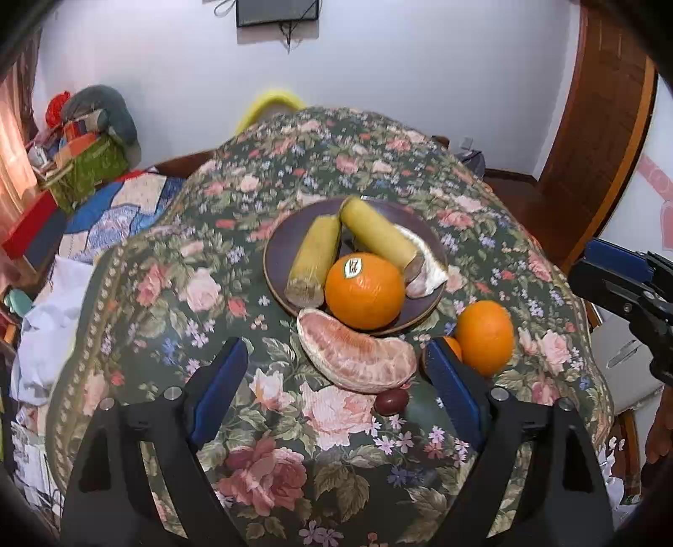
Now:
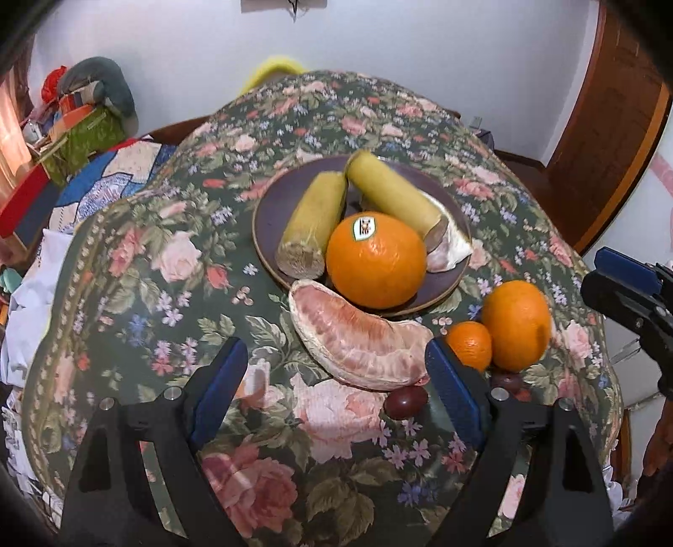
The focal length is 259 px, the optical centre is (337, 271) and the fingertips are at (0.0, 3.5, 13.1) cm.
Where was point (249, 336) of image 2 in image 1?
[266, 354]
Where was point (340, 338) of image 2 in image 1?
[337, 352]
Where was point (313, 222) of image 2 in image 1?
[313, 263]
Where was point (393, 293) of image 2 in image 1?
[377, 318]
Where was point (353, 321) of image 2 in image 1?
[347, 339]
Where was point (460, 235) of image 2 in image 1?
[437, 265]
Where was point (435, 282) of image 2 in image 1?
[415, 306]
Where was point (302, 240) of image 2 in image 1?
[305, 278]
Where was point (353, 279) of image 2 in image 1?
[345, 307]
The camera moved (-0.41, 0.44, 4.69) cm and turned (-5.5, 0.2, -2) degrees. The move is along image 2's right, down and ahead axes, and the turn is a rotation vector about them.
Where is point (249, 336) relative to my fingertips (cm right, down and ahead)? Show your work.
In image 1: (266, 354)
Lens distortion: small
With the camera's turn undone = (266, 354) rotated by (5.5, -0.2, 2) degrees = (264, 325)
Disparity in x = 264 - 249 = 15 px
Pixels from centre = 264 - 337 = -73 px
Depth = (focal length * move right - pixels from centre * move ahead) / disparity = (259 * (-0.41) - (-73) * 4.69) / 15 = (-106.19 - (-342.37)) / 15 = 236.18 / 15 = 15.7 cm
Right of the camera: about -5.6 cm
Down from the camera: about 4.2 cm
From the fingertips = (right, down, depth) - fingertips = (-5.6, 4.2, 15.7) - (0.0, 3.5, 13.1) = (-5.6, 0.7, 2.6) cm
Would closing now pinch that exact spot? no
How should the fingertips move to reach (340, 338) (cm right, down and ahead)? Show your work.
In image 1: (337, 352)
Lens distortion: too large to triangulate
Depth: about 14.6 cm
Right of the camera = (x - centre x) * depth / focal length = (340 - 337) * 14.6 / 259 = 0.2 cm
Down from the camera = (y - centre y) * depth / focal length = (338 - 271) * 14.6 / 259 = 3.8 cm
From the fingertips = (right, down, depth) - fingertips = (0.2, 3.8, 14.6) - (0.0, 3.5, 13.1) = (0.2, 0.3, 1.5) cm
Would closing now pinch that exact spot? maybe
